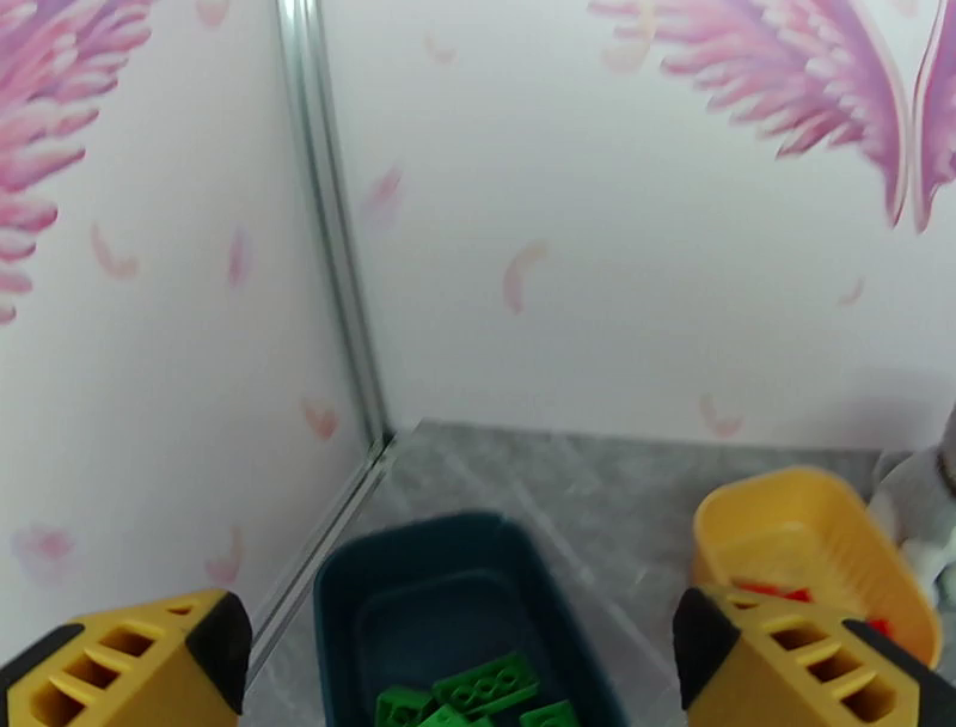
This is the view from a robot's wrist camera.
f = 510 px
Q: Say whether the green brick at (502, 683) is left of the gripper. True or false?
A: False
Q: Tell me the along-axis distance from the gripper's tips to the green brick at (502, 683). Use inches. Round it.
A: 4 in
